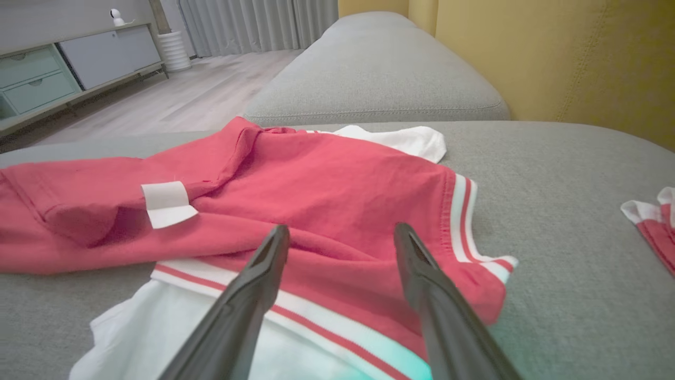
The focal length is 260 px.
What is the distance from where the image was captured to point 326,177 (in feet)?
0.587

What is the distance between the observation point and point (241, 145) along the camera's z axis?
9.02 inches

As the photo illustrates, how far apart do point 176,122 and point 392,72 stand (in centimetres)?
143.4

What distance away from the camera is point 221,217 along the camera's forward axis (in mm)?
161

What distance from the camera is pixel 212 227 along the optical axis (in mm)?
157

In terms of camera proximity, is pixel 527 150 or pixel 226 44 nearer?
pixel 527 150

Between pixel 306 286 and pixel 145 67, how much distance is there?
3.033 m

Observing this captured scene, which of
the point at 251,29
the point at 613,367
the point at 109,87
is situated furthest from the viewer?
the point at 251,29

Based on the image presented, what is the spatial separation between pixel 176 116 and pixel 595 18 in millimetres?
1881

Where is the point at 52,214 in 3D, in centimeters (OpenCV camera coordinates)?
(-17.2, 0.2, 15.0)

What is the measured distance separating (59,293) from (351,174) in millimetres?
199

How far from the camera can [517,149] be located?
0.253 metres

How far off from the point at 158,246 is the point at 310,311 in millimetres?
100

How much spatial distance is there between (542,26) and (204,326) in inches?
24.35

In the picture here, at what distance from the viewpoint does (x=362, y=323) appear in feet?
0.391

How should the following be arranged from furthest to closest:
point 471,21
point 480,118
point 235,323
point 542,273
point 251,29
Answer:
point 251,29 → point 471,21 → point 480,118 → point 542,273 → point 235,323

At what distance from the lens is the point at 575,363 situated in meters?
0.111

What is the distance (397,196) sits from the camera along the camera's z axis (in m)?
0.158

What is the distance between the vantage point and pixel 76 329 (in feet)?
0.450

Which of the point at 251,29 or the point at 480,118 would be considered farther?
the point at 251,29

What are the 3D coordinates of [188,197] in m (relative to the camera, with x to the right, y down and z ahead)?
(-0.107, -0.010, 0.186)

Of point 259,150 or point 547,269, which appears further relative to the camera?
point 259,150

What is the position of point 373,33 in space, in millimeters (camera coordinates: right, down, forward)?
(140, -704, 1020)
